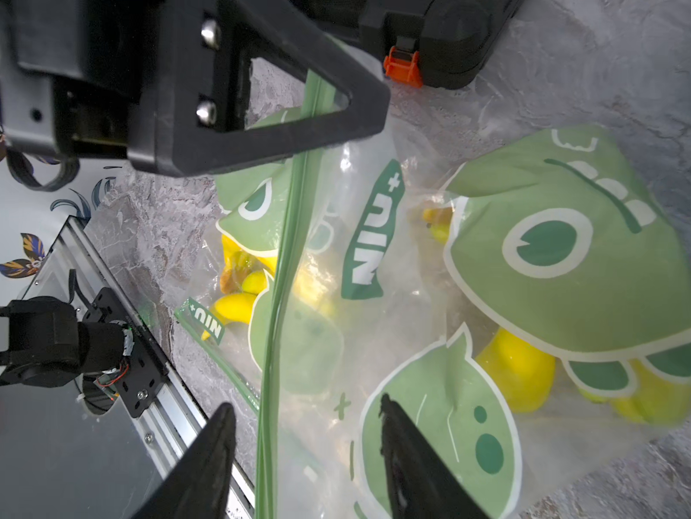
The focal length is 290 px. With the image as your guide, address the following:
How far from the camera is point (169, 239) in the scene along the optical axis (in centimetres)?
41.8

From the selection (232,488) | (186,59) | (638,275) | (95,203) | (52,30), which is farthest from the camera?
(95,203)

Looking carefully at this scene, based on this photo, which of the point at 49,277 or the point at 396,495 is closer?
the point at 396,495

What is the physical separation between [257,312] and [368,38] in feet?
1.004

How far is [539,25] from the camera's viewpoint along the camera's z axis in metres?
0.335

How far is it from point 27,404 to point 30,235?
0.273 metres

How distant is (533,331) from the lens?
0.202 m

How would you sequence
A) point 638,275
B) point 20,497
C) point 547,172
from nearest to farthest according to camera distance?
1. point 638,275
2. point 547,172
3. point 20,497

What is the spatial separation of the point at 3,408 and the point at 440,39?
0.826 metres

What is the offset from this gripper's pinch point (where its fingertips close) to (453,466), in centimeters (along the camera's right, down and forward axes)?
(7.9, 7.4, 10.3)

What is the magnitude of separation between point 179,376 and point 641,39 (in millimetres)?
607

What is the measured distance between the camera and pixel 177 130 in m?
0.084

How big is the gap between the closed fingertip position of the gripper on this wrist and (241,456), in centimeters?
29.5

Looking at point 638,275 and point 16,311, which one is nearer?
point 638,275

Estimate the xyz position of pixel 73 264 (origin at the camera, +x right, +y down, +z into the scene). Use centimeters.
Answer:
(-49.7, 0.8, 47.0)

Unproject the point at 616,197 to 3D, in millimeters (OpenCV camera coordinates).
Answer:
(175, -38, 214)

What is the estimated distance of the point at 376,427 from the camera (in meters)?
0.201

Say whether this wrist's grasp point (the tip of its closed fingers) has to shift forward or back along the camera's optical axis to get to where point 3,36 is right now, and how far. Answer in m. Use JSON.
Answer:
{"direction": "back", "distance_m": 0.034}

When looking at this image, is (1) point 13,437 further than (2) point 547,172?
Yes

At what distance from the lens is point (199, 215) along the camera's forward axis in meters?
0.411

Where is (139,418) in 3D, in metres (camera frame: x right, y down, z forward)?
(-0.277, 0.199, 0.361)

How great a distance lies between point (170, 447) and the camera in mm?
343

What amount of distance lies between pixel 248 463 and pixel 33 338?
259 mm

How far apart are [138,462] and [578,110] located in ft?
2.046

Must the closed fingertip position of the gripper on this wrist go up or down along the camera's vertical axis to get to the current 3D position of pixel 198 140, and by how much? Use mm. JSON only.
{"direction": "up", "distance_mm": 85}

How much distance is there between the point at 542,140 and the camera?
255mm

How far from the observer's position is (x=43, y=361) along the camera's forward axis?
26.7cm
